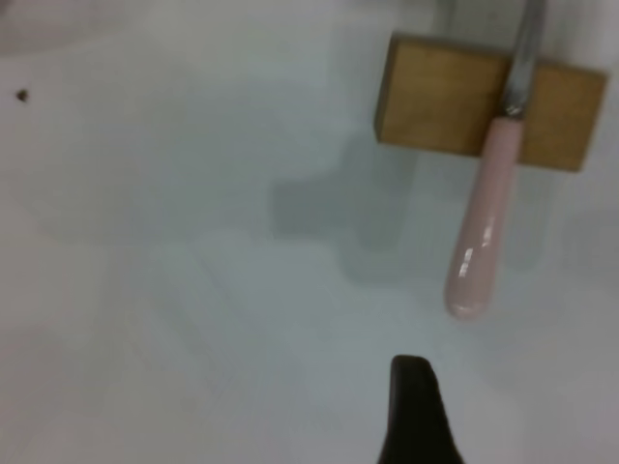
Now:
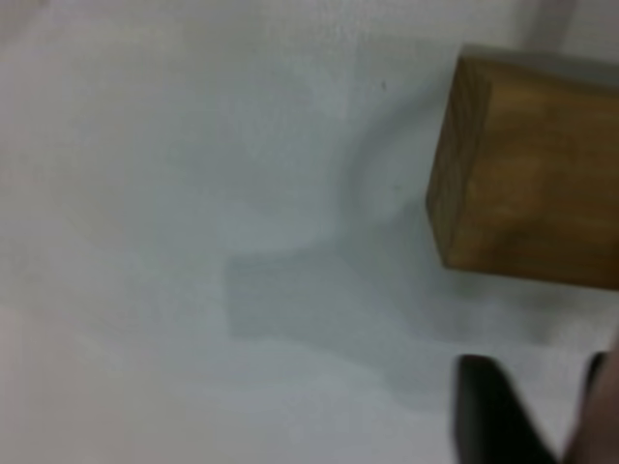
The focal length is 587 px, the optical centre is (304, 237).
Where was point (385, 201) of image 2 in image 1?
[350, 135]
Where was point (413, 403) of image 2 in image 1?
[368, 279]
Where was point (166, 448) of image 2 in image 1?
[198, 314]
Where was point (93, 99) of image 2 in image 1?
[171, 64]
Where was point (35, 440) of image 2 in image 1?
[105, 308]
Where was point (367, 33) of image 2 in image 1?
[340, 28]
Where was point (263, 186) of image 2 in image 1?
[274, 123]
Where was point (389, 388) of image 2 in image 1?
[352, 268]
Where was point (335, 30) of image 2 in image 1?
[321, 26]
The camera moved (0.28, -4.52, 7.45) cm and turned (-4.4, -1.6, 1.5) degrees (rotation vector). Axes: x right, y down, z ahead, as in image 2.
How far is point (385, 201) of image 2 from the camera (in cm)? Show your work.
Match in image 1: (350, 135)
Lens distortion: small
With the camera's turn undone = (350, 135) rotated by (4.4, 1.6, -1.5) degrees = (364, 86)
Disparity in y = 86 − 201 = -115 px
Pixels from centre = 86 − 237 = -151 px
Depth = (focal length × move down − pixels from centre × move ahead) ÷ disparity = (587 × (-4.52) − (-151) × 7.45) ÷ (-115) = (-2653.24 − (-1124.95)) ÷ (-115) = -1528.29 ÷ (-115) = 13.3 cm
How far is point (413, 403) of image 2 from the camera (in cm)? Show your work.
Match in image 1: (368, 279)
Lens distortion: small
With the camera's turn undone = (368, 279) rotated by (4.4, 1.6, -1.5) degrees = (385, 232)
Disparity in y = 232 − 403 = -171 px
Pixels from centre = 232 − 237 = -5 px
Depth = (focal length × move down − pixels from centre × move ahead) ÷ disparity = (587 × (-4.52) − (-5) × 7.45) ÷ (-171) = (-2653.24 − (-37.25)) ÷ (-171) = -2615.99 ÷ (-171) = 15.3 cm
